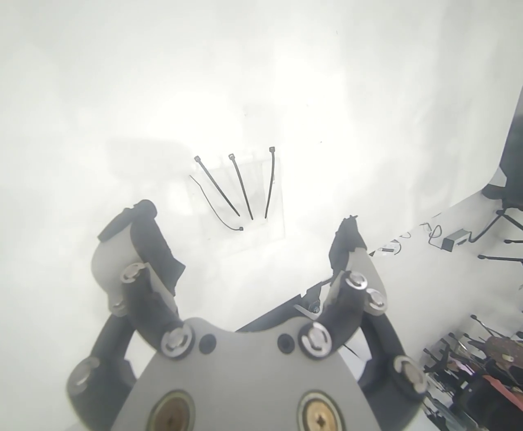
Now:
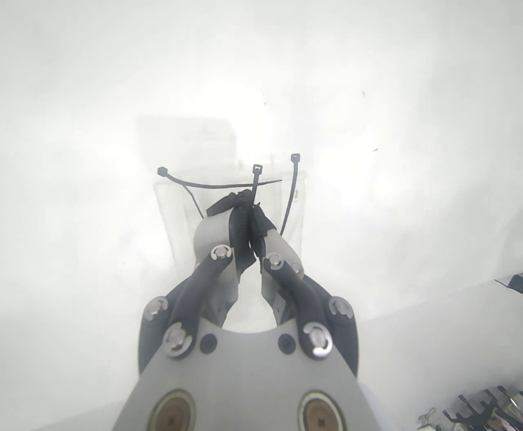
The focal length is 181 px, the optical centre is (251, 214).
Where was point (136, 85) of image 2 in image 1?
[154, 105]
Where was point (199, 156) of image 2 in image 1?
[203, 154]
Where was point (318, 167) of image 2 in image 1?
[286, 155]
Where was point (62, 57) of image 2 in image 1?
[98, 88]
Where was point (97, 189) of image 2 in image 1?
[125, 186]
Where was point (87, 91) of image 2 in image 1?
[117, 111]
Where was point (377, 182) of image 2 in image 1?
[327, 162]
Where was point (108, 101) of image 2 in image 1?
[134, 117]
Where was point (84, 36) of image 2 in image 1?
[115, 73]
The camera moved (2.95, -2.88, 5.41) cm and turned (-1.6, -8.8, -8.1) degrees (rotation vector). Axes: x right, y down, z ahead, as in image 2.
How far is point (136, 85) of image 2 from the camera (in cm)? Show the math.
Match in image 1: (154, 105)
Lens distortion: small
Corrected for the turn = (154, 105) rotated by (1.6, 8.8, 8.1) degrees = (201, 95)
Disparity in x = 201 − 136 = 65 px
Pixels from centre = 201 − 251 = -50 px
Depth = (focal length × move right − pixels from centre × move ahead) ÷ disparity = (181 × 2.95 − (-50) × 5.41) ÷ 65 = (533.95 − (-270.5)) ÷ 65 = 804.45 ÷ 65 = 12.4 cm
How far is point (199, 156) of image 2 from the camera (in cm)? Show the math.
Match in image 1: (203, 154)
Lens distortion: small
Corrected for the turn = (203, 154) rotated by (1.6, 8.8, 8.1) degrees = (240, 146)
Disparity in x = 240 − 199 = 41 px
Pixels from centre = 240 − 251 = -11 px
Depth = (focal length × move right − pixels from centre × move ahead) ÷ disparity = (181 × 2.95 − (-11) × 5.41) ÷ 41 = (533.95 − (-59.51)) ÷ 41 = 593.46 ÷ 41 = 14.5 cm
